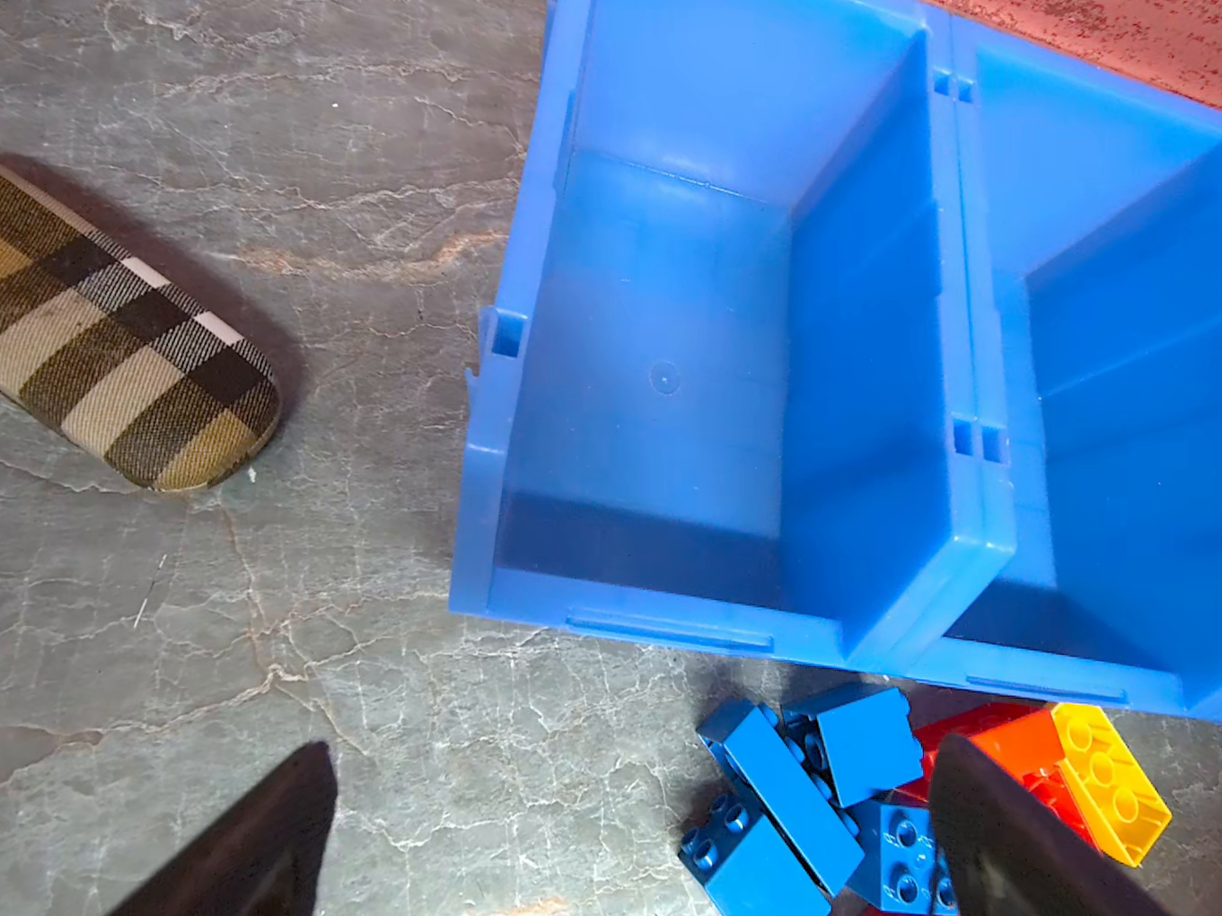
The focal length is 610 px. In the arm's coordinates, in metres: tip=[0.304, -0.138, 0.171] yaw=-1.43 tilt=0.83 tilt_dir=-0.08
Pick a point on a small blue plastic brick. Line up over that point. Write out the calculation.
Small blue plastic brick: at (760, 887)
Going straight down, the gripper lands at: (538, 697)
Offset right in the image ≈ 0.078 m
Offset up in the image ≈ -0.057 m
Image right, in the arm's axes = (cos(yaw), sin(yaw)) = (cos(-1.43), sin(-1.43)) = (0.140, -0.990)
Image up, in the arm's axes = (-sin(yaw), cos(yaw)) = (0.990, 0.140)
Move = offset right × image right + offset up × image up = 0.078 × (0.140, -0.990) + (-0.057) × (0.990, 0.140) = (-0.046, -0.085) m
New position = tip + move = (0.304, -0.138) + (-0.046, -0.085) = (0.258, -0.223) m
Distance to move = √((-0.046)² + (-0.085)²) = 0.097 m
Lined up already (within 0.02 m)? 0.097 ≥ 0.02, so no
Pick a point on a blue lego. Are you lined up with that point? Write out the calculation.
Blue lego: at (892, 879)
Going straight down, the gripper lands at: (538, 697)
Offset right in the image ≈ 0.124 m
Offset up in the image ≈ -0.056 m
Image right, in the arm's axes = (cos(yaw), sin(yaw)) = (cos(-1.43), sin(-1.43)) = (0.140, -0.990)
Image up, in the arm's axes = (-sin(yaw), cos(yaw)) = (0.990, 0.140)
Move = offset right × image right + offset up × image up = 0.124 × (0.140, -0.990) + (-0.056) × (0.990, 0.140) = (-0.038, -0.131) m
New position = tip + move = (0.304, -0.138) + (-0.038, -0.131) = (0.266, -0.269) m
Distance to move = √((-0.038)² + (-0.131)²) = 0.136 m
Lined up (within 0.02 m)? 0.136 ≥ 0.02, so no
